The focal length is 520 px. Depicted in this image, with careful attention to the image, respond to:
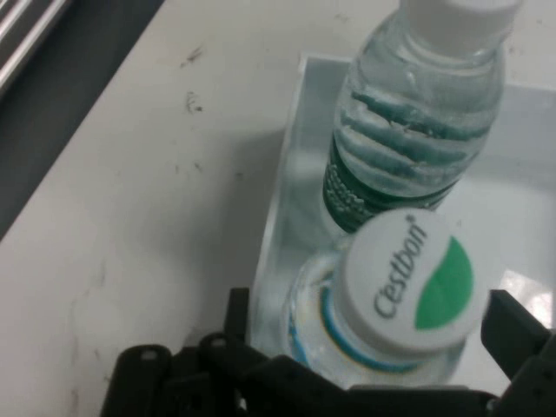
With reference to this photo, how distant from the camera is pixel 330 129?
31.7 cm

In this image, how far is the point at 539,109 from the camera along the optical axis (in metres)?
0.28

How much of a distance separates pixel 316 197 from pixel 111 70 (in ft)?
1.22

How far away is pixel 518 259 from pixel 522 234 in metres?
0.01

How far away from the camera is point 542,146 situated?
0.31m

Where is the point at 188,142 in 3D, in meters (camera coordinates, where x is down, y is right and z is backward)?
(-0.042, -0.058, -0.338)

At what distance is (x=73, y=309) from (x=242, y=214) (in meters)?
0.11

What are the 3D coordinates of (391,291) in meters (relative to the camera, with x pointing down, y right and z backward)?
(0.018, 0.024, -0.114)

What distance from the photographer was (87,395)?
0.28m

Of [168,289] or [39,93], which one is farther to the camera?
[39,93]

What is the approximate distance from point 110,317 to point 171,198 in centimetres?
7.8

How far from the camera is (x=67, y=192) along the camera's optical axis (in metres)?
0.33

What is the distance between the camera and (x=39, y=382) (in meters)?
0.29

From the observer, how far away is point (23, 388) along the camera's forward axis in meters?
0.29

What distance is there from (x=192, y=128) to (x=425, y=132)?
0.19m

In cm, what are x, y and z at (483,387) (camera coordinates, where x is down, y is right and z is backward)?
(9.5, 10.9, -28.2)

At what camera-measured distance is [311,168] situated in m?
0.33

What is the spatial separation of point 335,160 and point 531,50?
0.690ft

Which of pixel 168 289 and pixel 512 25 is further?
pixel 512 25

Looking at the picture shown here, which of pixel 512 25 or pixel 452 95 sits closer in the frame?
pixel 452 95

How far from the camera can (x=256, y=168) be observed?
33.0cm

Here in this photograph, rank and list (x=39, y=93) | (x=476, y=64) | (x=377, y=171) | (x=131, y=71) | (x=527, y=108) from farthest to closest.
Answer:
1. (x=39, y=93)
2. (x=131, y=71)
3. (x=527, y=108)
4. (x=377, y=171)
5. (x=476, y=64)

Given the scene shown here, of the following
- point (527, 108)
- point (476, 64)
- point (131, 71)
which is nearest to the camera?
point (476, 64)
